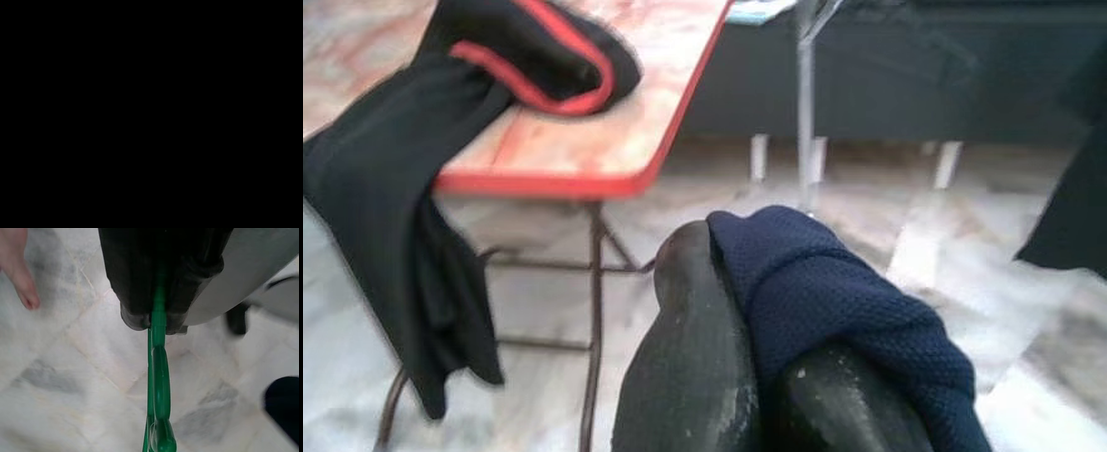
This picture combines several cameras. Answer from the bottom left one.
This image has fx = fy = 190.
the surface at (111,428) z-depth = 59 centimeters
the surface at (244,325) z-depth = 58 centimeters
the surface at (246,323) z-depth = 60 centimeters
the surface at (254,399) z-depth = 62 centimeters
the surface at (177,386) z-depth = 60 centimeters
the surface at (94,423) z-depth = 59 centimeters
